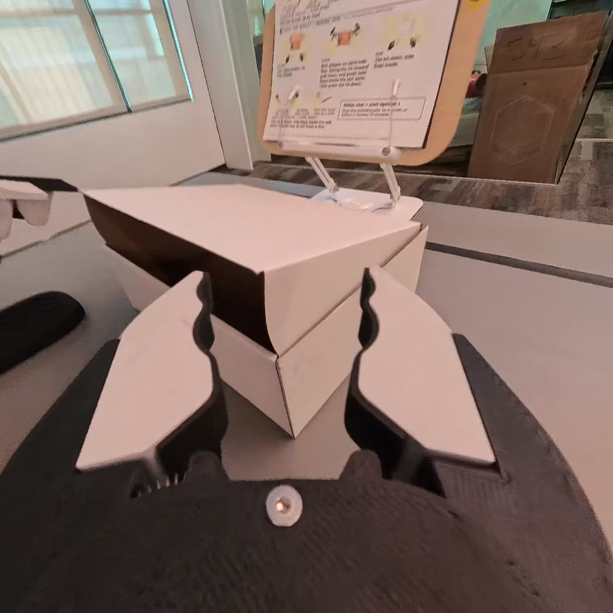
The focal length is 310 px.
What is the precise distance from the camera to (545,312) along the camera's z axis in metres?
0.369

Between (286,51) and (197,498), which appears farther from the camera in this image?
(286,51)

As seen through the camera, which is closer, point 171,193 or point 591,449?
point 591,449

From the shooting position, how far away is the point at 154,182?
2.959 metres

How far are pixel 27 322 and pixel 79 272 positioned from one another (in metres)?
0.155

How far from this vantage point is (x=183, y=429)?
66 mm

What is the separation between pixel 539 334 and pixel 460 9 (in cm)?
38.5

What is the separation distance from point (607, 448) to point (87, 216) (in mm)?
3282

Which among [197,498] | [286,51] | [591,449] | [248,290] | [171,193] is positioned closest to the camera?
[197,498]

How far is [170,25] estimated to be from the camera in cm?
268.6

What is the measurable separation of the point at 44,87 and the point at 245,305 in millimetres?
3163

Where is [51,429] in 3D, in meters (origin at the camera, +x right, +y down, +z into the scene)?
(-0.055, 0.026, 0.064)

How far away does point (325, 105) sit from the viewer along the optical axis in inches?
18.66

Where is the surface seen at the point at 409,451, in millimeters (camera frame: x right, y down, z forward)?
(20, 29, 65)

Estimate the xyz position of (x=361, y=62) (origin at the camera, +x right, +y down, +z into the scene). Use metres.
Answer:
(0.075, -0.351, 0.430)

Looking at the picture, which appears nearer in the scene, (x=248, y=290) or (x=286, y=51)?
(x=248, y=290)

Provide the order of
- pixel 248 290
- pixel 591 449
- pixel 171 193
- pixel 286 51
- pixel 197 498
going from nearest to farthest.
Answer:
pixel 197 498
pixel 248 290
pixel 591 449
pixel 171 193
pixel 286 51

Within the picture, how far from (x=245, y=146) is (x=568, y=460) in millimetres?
3708

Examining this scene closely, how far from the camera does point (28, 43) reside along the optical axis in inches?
76.73

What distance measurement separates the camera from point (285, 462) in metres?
0.261

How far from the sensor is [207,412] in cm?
7.0

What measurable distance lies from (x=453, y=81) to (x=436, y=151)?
0.263ft

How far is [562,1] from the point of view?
449.3cm
